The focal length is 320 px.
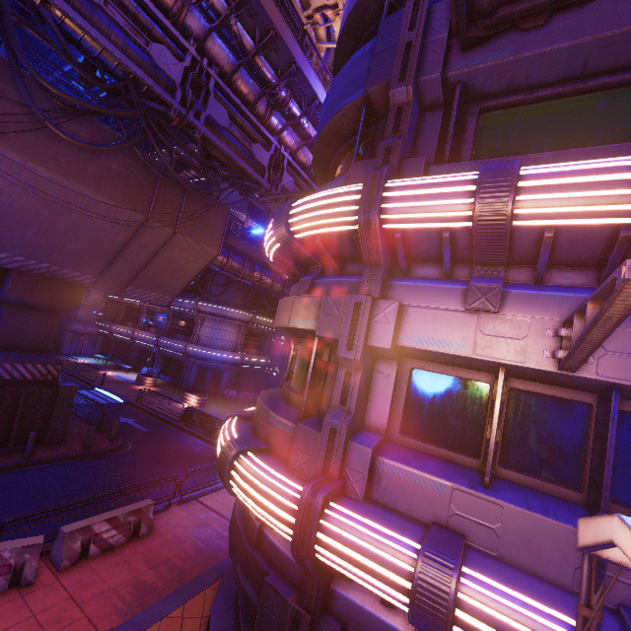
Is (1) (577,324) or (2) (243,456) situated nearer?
(1) (577,324)

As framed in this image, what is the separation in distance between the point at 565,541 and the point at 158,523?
11555mm

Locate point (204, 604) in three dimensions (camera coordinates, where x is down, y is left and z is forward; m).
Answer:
(7.17, 2.75, 7.82)

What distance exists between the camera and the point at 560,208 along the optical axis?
3.53 m

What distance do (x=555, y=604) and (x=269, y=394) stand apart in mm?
5710

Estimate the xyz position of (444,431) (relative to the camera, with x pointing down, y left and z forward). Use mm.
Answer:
(1836, -2039, 5000)

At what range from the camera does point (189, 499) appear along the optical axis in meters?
12.2

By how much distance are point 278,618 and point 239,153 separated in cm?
1564

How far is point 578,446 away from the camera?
4.19m

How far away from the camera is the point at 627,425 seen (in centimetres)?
400

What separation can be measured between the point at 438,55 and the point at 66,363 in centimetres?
4057

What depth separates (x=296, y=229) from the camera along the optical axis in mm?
5797

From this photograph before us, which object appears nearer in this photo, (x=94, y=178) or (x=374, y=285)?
(x=374, y=285)

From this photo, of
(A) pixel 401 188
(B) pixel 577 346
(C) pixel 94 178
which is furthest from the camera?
(C) pixel 94 178

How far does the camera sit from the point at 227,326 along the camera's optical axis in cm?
3328

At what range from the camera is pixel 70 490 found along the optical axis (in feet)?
38.2

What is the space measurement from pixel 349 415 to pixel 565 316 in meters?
3.16

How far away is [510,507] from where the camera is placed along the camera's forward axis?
3.86 m

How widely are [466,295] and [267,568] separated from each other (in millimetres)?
5454

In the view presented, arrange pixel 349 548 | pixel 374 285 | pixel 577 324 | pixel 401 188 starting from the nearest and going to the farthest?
pixel 577 324 < pixel 349 548 < pixel 401 188 < pixel 374 285

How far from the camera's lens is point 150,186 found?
1410cm

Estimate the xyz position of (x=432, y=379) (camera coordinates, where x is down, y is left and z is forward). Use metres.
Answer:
(1.06, -1.94, 5.23)

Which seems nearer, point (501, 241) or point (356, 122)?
point (501, 241)
